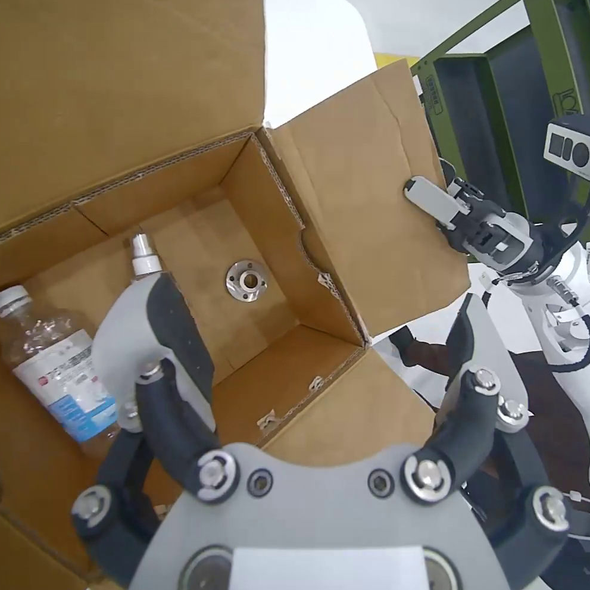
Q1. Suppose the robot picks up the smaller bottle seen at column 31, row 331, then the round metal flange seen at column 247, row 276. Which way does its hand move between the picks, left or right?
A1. right

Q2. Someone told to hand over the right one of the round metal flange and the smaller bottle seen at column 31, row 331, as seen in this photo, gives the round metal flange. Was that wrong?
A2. no

